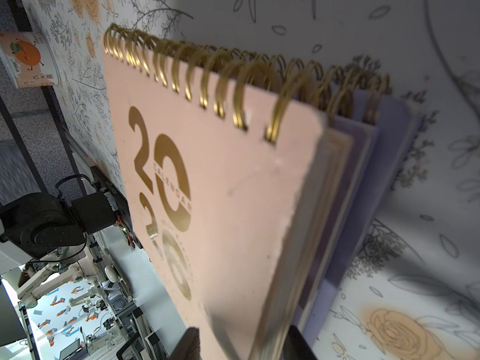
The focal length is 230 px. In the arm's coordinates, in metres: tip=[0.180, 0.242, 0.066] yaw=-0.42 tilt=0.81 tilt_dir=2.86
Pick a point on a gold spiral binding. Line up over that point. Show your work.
Gold spiral binding: at (323, 82)
Where the gripper would land: (314, 265)
Error right in the picture ≈ -0.012 m (measured in the arm's xy plane; from this camera angle, the point appears right of the landing spot)
Error up in the picture ≈ 0.085 m
Picture right, in the arm's axes = (cos(yaw), sin(yaw)) = (cos(-0.42), sin(-0.42)) = (0.913, -0.408)
Picture up, in the arm's axes = (-sin(yaw), cos(yaw)) = (0.408, 0.913)
Move = error right · picture right + error up · picture up = -0.012 · (0.913, -0.408) + 0.085 · (0.408, 0.913) = (0.024, 0.083) m
Target = tip + move = (0.180, 0.242) + (0.024, 0.083) = (0.204, 0.325) m
Distance to move = √(0.024² + 0.083²) = 0.086 m
Lined up before the move (within 0.02 m)? 0.086 ≥ 0.02, so no
